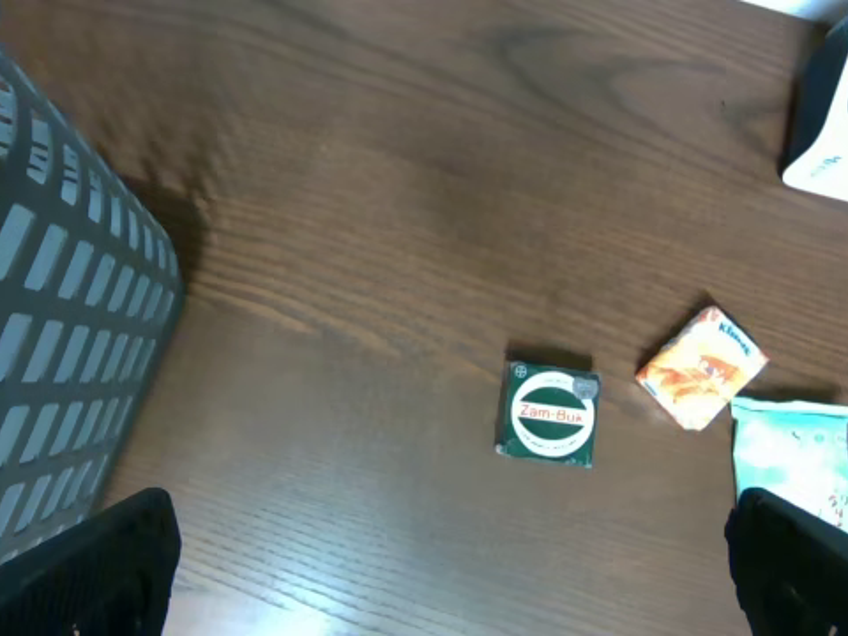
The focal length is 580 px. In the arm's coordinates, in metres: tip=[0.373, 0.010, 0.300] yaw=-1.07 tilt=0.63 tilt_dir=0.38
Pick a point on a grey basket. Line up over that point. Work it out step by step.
Grey basket: at (32, 290)
Where the gripper would land: (406, 441)
Error right in the image ≈ -0.148 m
Error up in the image ≈ 0.063 m
Image right, in the arm's axes = (cos(yaw), sin(yaw)) = (cos(-1.07), sin(-1.07)) = (0.480, -0.877)
Image up, in the arm's axes = (-sin(yaw), cos(yaw)) = (0.877, 0.480)
Move = error right × image right + error up × image up = -0.148 × (0.480, -0.877) + 0.063 × (0.877, 0.480) = (-0.016, 0.160) m
Goal = tip + move = (0.373, 0.010) + (-0.016, 0.160) = (0.357, 0.170) m
Length of the move = √((-0.016)² + 0.160²) = 0.161 m
Lined up before the move (within 0.02 m)? 0.161 ≥ 0.02, so no
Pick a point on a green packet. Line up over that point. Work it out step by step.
Green packet: at (790, 433)
Where the gripper would land: (406, 441)
Error right in the image ≈ 0.262 m
Error up in the image ≈ 0.007 m
Image right, in the arm's axes = (cos(yaw), sin(yaw)) = (cos(-1.07), sin(-1.07)) = (0.480, -0.877)
Image up, in the arm's axes = (-sin(yaw), cos(yaw)) = (0.877, 0.480)
Move = error right × image right + error up × image up = 0.262 × (0.480, -0.877) + 0.007 × (0.877, 0.480) = (0.132, -0.226) m
Goal = tip + move = (0.373, 0.010) + (0.132, -0.226) = (0.505, -0.216) m
Length of the move = √(0.132² + (-0.226)²) = 0.262 m
Lined up before the move (within 0.02 m)? 0.262 ≥ 0.02, so no
